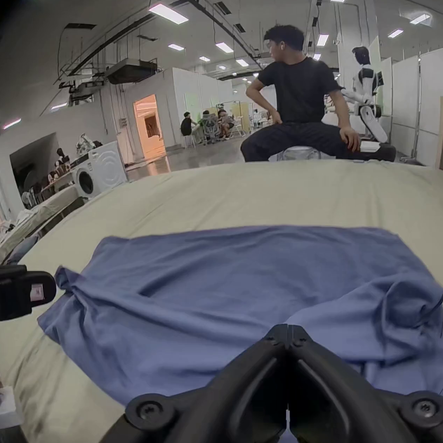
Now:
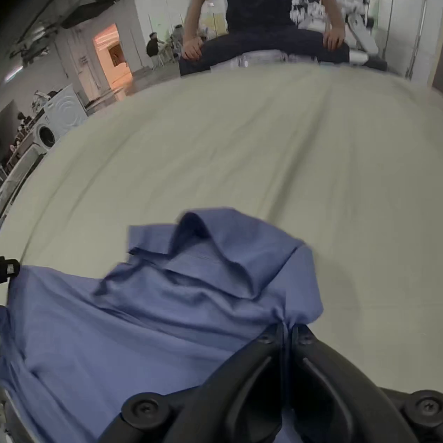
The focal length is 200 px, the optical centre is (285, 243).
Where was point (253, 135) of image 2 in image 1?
[341, 217]
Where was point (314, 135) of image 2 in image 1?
[381, 218]
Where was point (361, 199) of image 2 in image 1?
[422, 255]
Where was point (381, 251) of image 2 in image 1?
[441, 281]
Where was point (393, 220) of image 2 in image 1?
[442, 265]
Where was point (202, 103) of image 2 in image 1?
[282, 188]
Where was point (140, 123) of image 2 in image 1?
[225, 195]
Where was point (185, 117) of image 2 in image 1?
[273, 198]
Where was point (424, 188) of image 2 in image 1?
out of view
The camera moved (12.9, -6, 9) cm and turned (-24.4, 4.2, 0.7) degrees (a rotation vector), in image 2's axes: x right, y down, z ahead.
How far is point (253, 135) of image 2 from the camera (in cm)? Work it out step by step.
Match in image 1: (341, 217)
Lens distortion: too large to triangulate
Depth ≈ 25.2 cm
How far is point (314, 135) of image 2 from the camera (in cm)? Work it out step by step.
Match in image 1: (381, 218)
Lens distortion: too large to triangulate
Depth ≈ 24.7 cm
